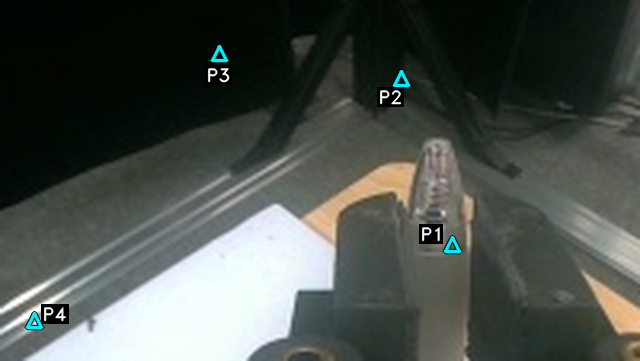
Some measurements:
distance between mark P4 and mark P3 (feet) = 1.9
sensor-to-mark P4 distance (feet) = 4.0
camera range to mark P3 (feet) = 4.4
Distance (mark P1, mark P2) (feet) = 5.0
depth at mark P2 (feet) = 5.2
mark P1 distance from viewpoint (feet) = 0.3
